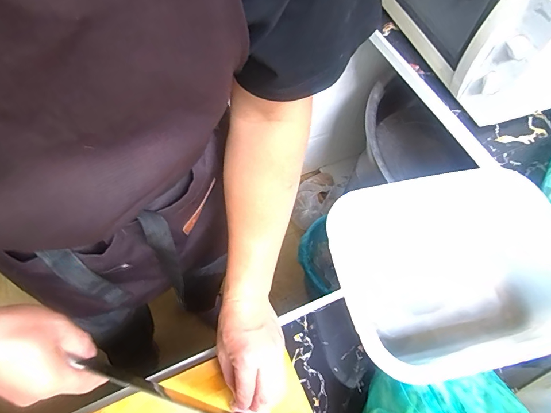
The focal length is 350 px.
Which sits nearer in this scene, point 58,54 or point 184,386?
point 58,54

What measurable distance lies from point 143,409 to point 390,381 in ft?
0.96

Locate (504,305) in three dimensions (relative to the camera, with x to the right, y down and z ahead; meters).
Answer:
(0.321, 0.139, 0.503)

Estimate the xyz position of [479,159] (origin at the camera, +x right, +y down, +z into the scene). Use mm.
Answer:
(368, -85, 647)

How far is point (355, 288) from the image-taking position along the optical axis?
0.49m

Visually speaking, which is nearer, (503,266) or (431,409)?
(431,409)

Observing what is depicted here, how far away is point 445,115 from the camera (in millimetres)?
703

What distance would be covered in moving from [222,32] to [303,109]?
5.66 inches

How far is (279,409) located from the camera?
420 millimetres

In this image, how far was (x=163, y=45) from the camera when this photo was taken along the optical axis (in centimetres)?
17.9

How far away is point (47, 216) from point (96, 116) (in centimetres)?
7.9

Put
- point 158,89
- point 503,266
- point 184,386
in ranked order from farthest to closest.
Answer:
1. point 503,266
2. point 184,386
3. point 158,89

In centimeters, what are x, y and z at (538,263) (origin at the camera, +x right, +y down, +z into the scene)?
(34.8, 7.5, 47.6)

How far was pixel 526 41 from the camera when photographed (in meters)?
0.53

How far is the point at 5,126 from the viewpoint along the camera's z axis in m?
0.19

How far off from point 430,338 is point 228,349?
27.6 centimetres

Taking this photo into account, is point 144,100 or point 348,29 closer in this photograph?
point 144,100

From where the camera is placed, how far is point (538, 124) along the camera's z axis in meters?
0.66

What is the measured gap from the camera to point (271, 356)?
0.39 meters

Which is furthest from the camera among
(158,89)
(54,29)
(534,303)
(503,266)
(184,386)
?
(503,266)

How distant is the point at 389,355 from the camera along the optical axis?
382mm

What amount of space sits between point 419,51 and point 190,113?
699 mm

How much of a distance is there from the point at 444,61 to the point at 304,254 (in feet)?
1.93
